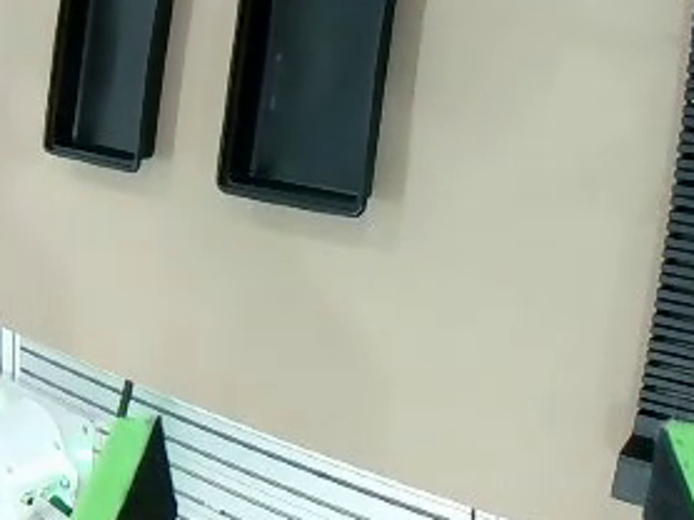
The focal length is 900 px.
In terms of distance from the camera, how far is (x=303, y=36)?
0.676m

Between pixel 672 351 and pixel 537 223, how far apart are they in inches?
4.97

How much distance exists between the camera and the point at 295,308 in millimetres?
701

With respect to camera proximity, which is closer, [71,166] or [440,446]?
[440,446]

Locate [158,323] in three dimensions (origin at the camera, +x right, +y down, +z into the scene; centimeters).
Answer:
(-17.0, 5.8, 79.3)

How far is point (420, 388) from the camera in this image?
0.643 metres

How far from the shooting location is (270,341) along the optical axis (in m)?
0.719

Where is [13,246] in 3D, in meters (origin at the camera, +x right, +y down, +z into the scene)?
(-0.356, -0.011, 0.911)

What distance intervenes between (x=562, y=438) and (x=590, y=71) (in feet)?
0.802

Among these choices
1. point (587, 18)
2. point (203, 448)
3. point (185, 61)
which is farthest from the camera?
point (203, 448)

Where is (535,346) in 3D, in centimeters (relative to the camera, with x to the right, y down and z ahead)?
(12.6, 5.9, 58.9)

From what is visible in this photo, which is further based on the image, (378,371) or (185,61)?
(185,61)

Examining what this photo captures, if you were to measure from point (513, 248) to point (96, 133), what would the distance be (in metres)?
0.431

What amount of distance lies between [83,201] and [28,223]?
97 mm

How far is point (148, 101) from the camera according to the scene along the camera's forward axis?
75.2 centimetres

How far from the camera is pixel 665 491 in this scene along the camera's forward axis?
4.93 inches

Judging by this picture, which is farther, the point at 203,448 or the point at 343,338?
the point at 203,448

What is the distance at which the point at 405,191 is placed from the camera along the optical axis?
0.637m

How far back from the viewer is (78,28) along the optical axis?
0.812m

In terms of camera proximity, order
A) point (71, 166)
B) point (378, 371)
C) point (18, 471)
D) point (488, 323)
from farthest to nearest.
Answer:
point (18, 471) → point (71, 166) → point (378, 371) → point (488, 323)

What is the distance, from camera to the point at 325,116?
0.670 meters

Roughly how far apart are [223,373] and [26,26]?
0.433 metres

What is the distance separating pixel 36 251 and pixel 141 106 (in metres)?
0.237
